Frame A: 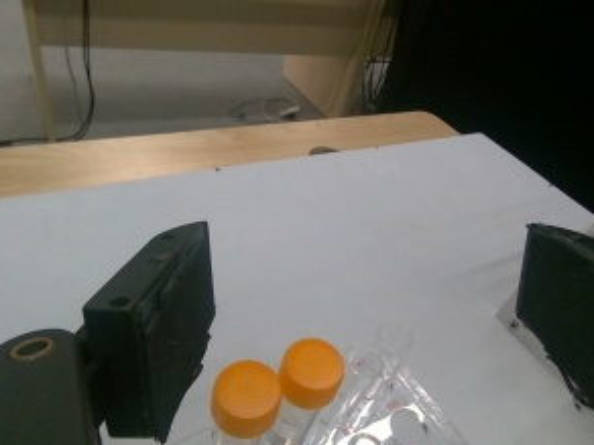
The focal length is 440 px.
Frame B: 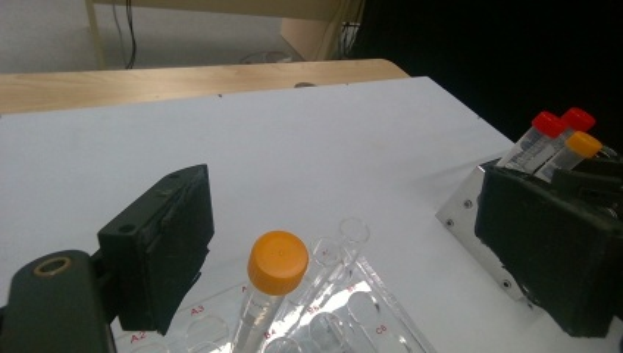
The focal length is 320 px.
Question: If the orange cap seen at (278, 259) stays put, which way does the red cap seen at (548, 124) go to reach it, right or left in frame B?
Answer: Left

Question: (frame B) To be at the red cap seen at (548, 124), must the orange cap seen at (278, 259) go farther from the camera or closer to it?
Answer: Farther

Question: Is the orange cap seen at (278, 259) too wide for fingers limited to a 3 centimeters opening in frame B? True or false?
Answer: False

